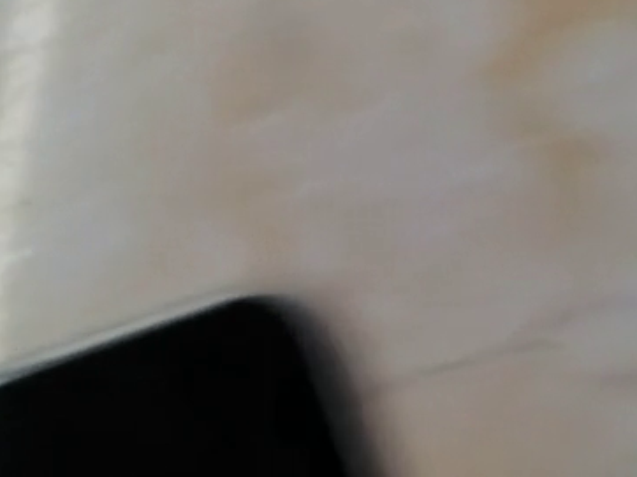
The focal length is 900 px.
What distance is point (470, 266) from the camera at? It's about 14.4 cm away.
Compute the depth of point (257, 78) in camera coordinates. Its depth is about 14.9 cm.
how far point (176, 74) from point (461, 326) roughly 6.3 cm
